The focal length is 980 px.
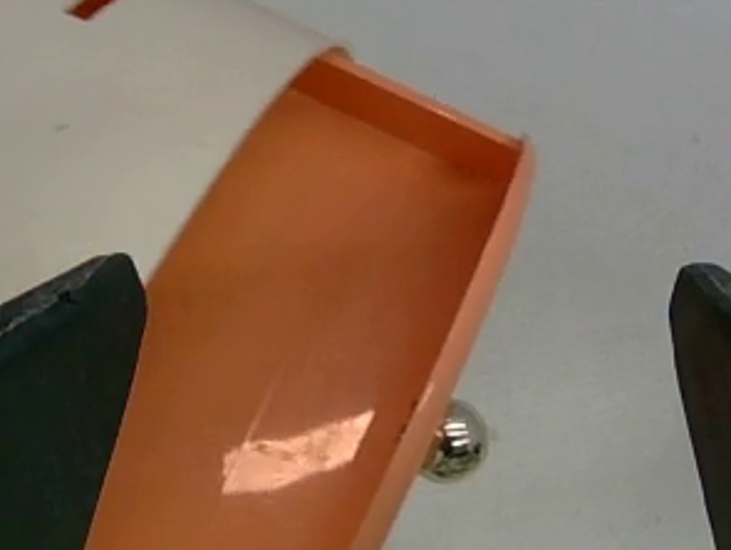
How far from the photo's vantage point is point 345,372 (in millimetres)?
300

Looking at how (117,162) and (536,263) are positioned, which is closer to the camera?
(117,162)

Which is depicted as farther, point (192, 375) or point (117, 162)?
point (192, 375)

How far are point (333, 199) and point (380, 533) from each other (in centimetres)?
12.1

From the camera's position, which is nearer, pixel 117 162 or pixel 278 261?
pixel 117 162

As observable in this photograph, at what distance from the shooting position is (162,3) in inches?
10.53

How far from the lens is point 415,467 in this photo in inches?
9.12

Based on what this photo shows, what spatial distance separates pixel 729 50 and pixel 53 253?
1.520 feet

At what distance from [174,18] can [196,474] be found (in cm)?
12.7

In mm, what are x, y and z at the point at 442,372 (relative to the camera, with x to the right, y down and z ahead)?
(18, 23, 232)

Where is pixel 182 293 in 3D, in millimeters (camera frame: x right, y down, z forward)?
(-55, 5, 300)

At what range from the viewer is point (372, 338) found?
30.4 cm

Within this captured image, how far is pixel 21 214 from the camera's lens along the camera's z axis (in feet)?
0.750

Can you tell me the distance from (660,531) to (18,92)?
0.367m

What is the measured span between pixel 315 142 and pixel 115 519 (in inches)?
5.08

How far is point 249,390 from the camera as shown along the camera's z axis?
29.4 cm

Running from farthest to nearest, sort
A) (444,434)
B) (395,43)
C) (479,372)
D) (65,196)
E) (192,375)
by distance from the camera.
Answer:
(395,43) > (479,372) > (192,375) > (444,434) > (65,196)

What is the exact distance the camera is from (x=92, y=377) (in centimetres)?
13.7

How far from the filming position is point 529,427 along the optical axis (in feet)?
1.584

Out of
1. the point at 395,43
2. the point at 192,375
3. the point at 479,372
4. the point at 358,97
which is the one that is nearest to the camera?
the point at 192,375

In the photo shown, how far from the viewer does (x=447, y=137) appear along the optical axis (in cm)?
31.0

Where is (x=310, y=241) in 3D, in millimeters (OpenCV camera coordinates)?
(-17, -11, 312)

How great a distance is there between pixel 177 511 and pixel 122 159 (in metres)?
0.103
